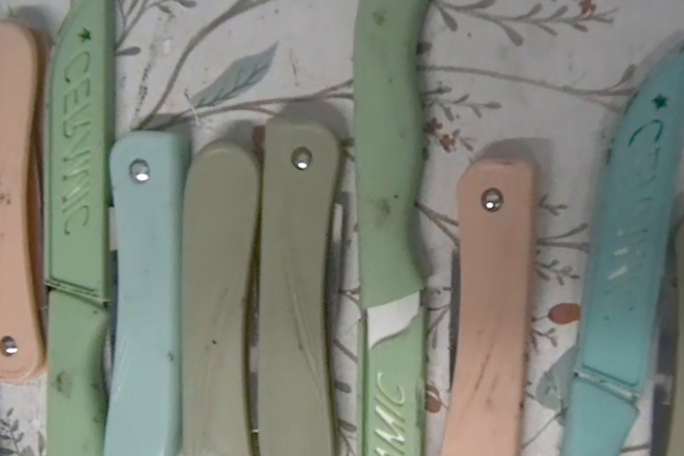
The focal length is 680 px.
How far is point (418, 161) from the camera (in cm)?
18.7
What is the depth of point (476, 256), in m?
0.186
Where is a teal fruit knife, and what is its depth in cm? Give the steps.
Pixel: (644, 152)
Opposite edges: (576, 355), (649, 366)
Size in pixels = √((649 - 576)² + (366 - 355)²) = 74 px
Actual size ≈ 2.0 cm
Distance from the camera = focal length · actual size / size in pixels = 680 · 2.0 / 74 = 18.4 cm
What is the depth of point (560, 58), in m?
0.186
